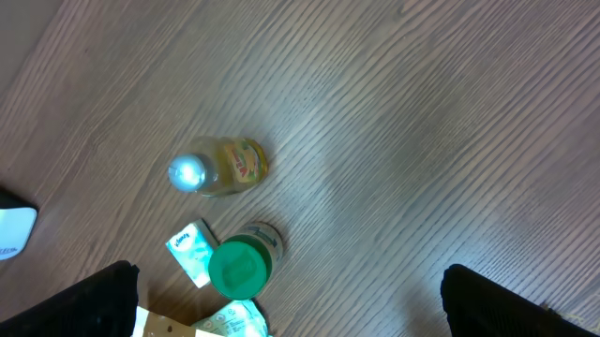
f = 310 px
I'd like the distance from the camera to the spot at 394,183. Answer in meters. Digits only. 0.37
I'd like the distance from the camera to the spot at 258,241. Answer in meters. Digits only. 0.34
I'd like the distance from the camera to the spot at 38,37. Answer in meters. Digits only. 0.44
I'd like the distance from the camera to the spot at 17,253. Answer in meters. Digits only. 0.46
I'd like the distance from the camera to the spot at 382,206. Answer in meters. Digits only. 0.38
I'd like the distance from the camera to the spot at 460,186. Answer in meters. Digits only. 0.36
